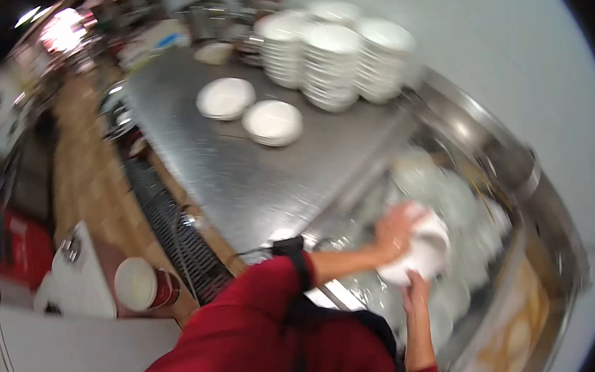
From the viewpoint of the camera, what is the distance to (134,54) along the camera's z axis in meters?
1.504

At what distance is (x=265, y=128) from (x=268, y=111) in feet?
0.193

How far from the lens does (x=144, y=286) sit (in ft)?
3.023

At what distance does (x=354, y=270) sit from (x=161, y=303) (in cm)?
116.1

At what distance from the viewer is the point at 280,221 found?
23.00 inches

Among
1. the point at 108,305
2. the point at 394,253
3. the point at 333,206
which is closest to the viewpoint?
the point at 394,253

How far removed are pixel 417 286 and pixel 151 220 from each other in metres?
1.761

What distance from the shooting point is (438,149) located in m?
0.629

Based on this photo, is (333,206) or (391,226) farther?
(333,206)

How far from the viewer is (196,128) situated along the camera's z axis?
805 millimetres

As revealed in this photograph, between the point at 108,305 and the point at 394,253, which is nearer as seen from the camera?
the point at 394,253

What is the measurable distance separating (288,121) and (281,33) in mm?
308

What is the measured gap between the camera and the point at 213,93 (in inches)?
28.50

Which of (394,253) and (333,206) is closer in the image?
(394,253)

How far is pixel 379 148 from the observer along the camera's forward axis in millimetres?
631

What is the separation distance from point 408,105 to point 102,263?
2019mm

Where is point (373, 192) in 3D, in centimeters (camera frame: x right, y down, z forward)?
(20.6, 1.6, 59.4)

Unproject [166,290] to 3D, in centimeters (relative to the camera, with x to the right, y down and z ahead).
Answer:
(-74.1, 59.9, 105.9)

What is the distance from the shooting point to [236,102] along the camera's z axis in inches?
28.03

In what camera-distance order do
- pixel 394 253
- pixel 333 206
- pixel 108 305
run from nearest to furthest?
pixel 394 253
pixel 333 206
pixel 108 305

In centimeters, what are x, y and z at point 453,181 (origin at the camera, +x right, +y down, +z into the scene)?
(49.8, -2.3, 60.6)

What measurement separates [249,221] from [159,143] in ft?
1.798

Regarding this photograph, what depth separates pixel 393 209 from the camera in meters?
0.449
